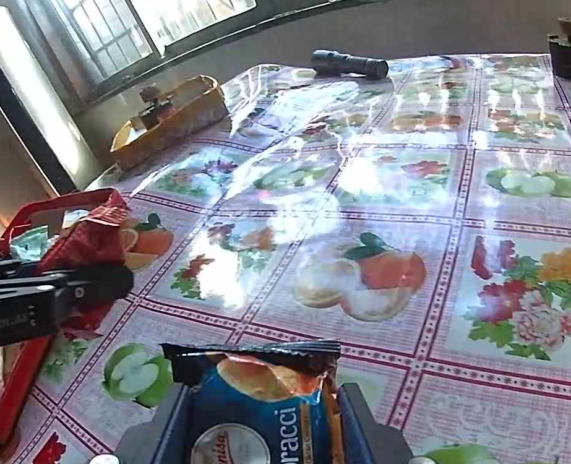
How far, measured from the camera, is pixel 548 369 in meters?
0.151

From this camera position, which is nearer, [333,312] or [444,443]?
[444,443]

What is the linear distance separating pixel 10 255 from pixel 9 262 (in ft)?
0.738

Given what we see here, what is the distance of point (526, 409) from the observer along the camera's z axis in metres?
0.141

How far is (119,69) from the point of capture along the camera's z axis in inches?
78.38

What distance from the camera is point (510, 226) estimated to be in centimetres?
23.9

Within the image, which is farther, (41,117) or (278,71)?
(41,117)

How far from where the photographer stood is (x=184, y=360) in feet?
0.392

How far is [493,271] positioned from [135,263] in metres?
0.313

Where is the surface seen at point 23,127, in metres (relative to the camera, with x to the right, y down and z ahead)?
(-1.372, -0.629, 1.644)

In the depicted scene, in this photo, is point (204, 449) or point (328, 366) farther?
point (328, 366)

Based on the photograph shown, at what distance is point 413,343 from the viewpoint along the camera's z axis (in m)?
0.196

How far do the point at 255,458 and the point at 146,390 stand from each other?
0.169 meters

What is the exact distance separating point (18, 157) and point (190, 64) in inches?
46.95

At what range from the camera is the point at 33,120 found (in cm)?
165.4

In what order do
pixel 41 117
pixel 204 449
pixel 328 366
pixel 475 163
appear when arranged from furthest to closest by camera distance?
pixel 41 117 > pixel 475 163 > pixel 328 366 > pixel 204 449

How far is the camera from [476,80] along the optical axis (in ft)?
1.578

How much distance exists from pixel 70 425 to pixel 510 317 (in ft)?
1.007

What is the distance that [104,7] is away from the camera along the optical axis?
175.2 centimetres

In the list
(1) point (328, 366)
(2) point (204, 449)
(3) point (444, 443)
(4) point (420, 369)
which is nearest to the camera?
(2) point (204, 449)

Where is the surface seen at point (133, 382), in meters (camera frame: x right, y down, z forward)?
(-0.109, 0.105, 0.242)

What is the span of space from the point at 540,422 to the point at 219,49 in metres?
1.625

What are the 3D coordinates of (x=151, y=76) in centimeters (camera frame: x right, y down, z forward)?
(-63.4, -78.9, 168.7)
